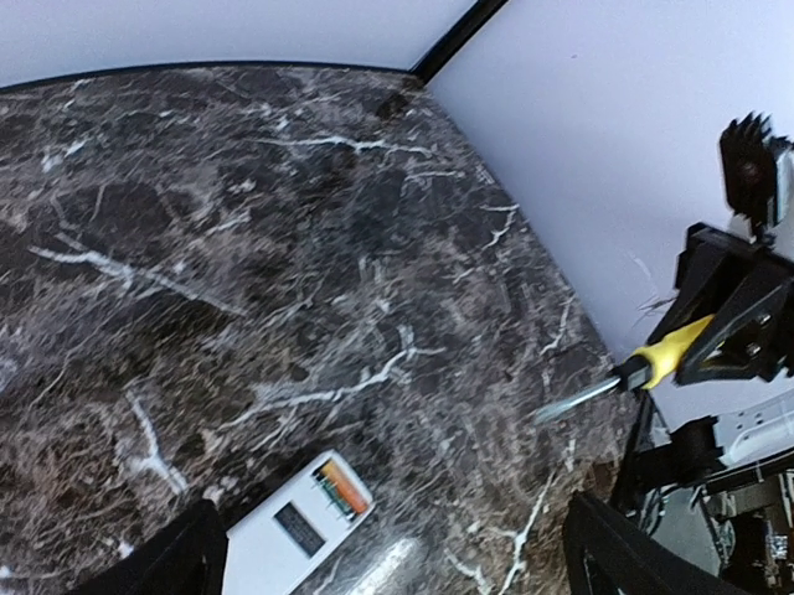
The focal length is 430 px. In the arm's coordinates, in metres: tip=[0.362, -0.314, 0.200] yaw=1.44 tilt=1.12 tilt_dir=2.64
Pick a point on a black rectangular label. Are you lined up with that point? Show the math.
Black rectangular label: at (290, 520)
Going straight down, the gripper lands at: (215, 527)
Error right in the image ~ 0.043 m
Error up in the image ~ 0.010 m
Image right, in the arm's axes = (cos(yaw), sin(yaw)) = (cos(1.44), sin(1.44)) = (0.130, 0.991)
Image up, in the arm's axes = (-sin(yaw), cos(yaw)) = (-0.991, 0.130)
Move = error right * image right + error up * image up = 0.043 * (0.130, 0.991) + 0.010 * (-0.991, 0.130) = (-0.004, 0.044) m
New position = tip + move = (0.362, -0.314) + (-0.004, 0.044) = (0.358, -0.270) m
Distance to move = sqrt((-0.004)**2 + 0.044**2) = 0.044 m
Lined up (within 0.02 m)? 0.044 >= 0.02, so no
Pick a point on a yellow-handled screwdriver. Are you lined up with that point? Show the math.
Yellow-handled screwdriver: at (651, 362)
Going straight down, the gripper lands at: (215, 527)
Error right in the image ~ 0.120 m
Error up in the image ~ 0.059 m
Image right, in the arm's axes = (cos(yaw), sin(yaw)) = (cos(1.44), sin(1.44)) = (0.130, 0.991)
Image up, in the arm's axes = (-sin(yaw), cos(yaw)) = (-0.991, 0.130)
Move = error right * image right + error up * image up = 0.120 * (0.130, 0.991) + 0.059 * (-0.991, 0.130) = (-0.043, 0.127) m
New position = tip + move = (0.362, -0.314) + (-0.043, 0.127) = (0.319, -0.187) m
Distance to move = sqrt((-0.043)**2 + 0.127**2) = 0.134 m
Lined up (within 0.02 m)? 0.134 >= 0.02, so no
